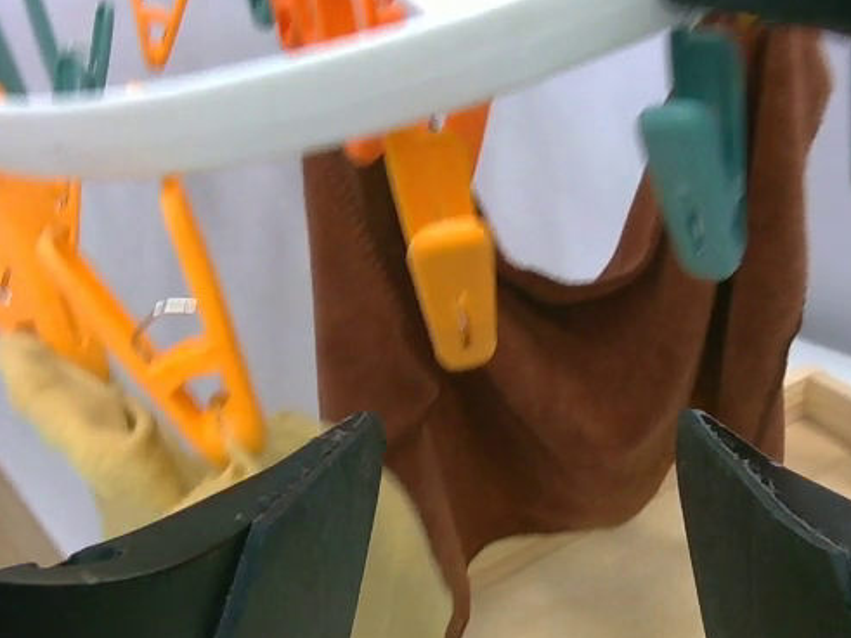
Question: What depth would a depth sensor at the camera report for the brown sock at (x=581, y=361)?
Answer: 32.8 cm.

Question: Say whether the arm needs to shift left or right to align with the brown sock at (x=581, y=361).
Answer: Right.

